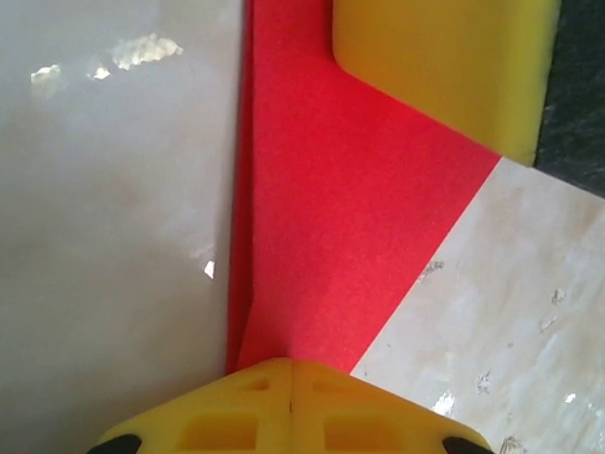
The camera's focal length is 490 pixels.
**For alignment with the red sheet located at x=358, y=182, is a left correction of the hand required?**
no

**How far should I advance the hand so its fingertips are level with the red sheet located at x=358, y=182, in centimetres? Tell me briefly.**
Looks like 2.1 cm.

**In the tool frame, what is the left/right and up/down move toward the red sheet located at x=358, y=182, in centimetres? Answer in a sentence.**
Move 1.3 cm right and 3.3 cm up.

